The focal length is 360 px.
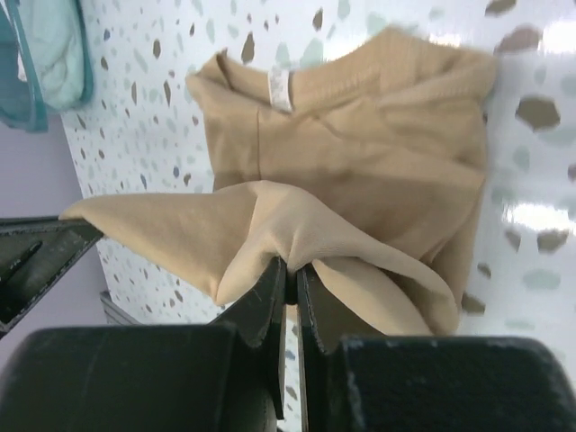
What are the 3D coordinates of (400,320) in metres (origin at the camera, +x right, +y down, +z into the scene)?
(0.051, 0.048, 0.169)

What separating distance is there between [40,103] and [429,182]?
1.529 ft

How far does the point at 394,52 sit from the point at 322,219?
0.414 feet

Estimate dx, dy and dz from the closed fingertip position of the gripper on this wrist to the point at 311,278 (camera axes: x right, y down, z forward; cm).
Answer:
(0.7, 0.0, -3.6)

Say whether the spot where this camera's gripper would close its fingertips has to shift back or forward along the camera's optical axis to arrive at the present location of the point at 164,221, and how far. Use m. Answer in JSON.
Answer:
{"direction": "forward", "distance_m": 0.067}

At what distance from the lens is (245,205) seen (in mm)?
222

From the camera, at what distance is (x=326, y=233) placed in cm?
14.6

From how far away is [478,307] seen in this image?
0.239 metres

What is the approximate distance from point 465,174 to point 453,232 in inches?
1.42

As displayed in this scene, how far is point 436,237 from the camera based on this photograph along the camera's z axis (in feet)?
0.717

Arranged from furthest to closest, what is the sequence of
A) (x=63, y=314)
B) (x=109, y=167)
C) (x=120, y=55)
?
(x=63, y=314) > (x=109, y=167) > (x=120, y=55)

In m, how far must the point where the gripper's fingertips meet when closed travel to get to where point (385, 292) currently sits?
0.050

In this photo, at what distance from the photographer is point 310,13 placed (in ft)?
0.814

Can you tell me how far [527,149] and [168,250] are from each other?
8.35 inches

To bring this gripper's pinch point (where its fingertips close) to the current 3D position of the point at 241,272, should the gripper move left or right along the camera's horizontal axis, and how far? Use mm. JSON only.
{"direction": "left", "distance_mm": 23}

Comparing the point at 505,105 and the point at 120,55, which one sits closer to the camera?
the point at 505,105

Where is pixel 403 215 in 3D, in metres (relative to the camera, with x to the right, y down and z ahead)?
(0.071, -0.004, 0.232)

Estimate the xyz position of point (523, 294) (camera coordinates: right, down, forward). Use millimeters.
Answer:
(142, 45, 218)

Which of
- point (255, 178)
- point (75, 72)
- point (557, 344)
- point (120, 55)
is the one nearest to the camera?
point (557, 344)

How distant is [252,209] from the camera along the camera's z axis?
8.65 inches

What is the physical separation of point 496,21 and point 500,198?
0.315 feet

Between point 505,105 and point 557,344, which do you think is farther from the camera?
point 557,344

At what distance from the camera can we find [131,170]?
0.500 metres

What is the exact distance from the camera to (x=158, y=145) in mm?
433

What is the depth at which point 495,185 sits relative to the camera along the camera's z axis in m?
0.208

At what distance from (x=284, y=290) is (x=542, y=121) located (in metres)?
0.168

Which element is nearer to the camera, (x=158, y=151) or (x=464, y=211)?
(x=464, y=211)
